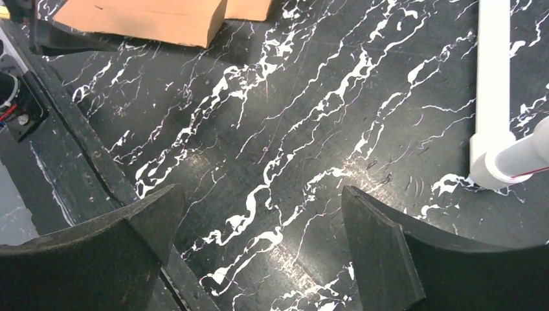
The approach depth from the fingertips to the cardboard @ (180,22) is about 13.8 in.
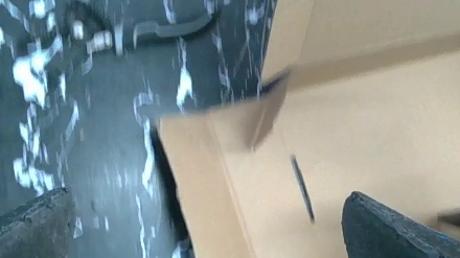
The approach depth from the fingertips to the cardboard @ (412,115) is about 9.1 in.
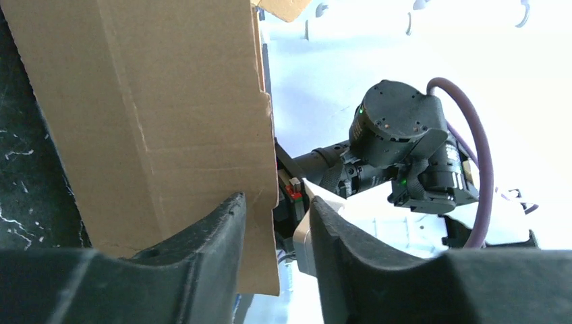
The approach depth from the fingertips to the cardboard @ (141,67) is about 1.2 in.
